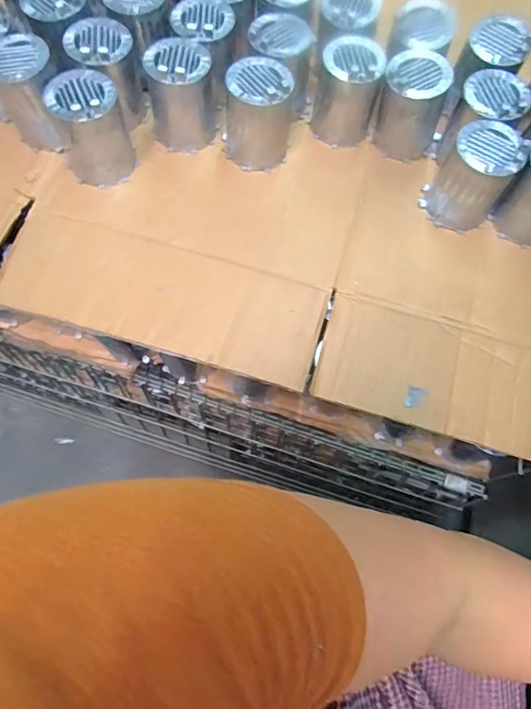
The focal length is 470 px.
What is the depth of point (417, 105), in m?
0.64
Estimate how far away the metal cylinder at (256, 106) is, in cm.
65.5
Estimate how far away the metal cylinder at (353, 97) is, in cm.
68.9
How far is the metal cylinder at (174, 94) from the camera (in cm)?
66.5
